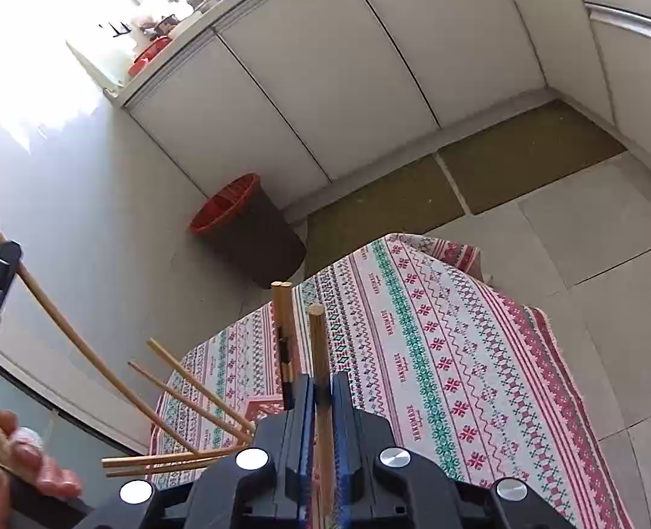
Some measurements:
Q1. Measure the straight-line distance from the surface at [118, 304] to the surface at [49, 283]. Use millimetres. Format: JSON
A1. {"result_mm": 186}

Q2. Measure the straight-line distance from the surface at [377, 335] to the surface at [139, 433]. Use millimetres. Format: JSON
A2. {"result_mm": 472}

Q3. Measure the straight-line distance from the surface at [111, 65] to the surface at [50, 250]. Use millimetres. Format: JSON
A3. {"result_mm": 765}

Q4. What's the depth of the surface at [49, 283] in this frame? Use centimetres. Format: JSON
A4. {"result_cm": 62.6}

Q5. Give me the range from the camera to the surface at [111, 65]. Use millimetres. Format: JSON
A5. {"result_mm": 1008}

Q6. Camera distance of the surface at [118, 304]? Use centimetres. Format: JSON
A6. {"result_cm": 77.4}

